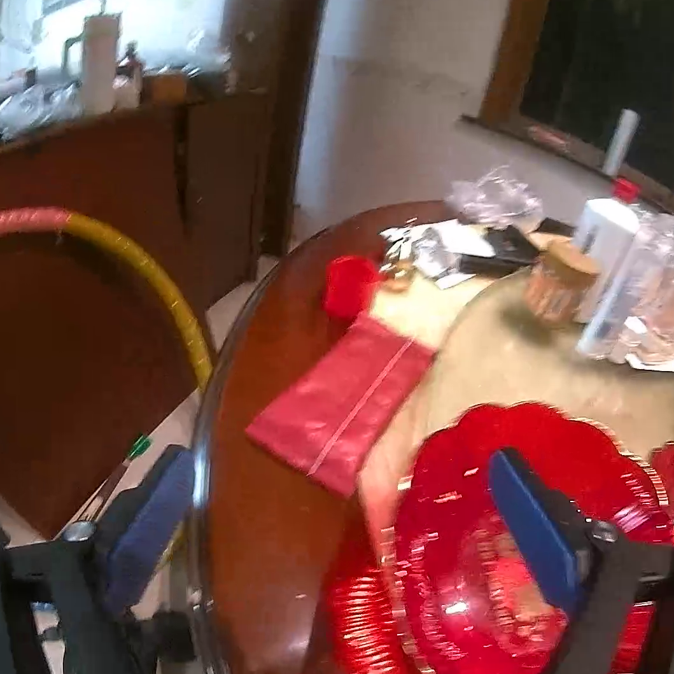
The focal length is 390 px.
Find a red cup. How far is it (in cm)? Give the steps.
Position in the image: (347, 282)
Edge pixels: (325, 285), (375, 292)
Size in pixels = sqrt((375 - 325)^2 + (292 - 285)^2) = 50 px
Actual size: about 4.9 cm
Distance = focal length * actual size / size in pixels = 390 * 4.9 / 50 = 38.2 cm
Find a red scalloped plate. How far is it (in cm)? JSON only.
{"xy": [474, 482], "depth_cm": 18.9}
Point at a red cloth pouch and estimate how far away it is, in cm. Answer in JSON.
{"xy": [347, 400], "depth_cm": 29.0}
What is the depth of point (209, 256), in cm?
127.2
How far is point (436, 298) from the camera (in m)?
0.445
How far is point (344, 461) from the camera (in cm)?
25.4
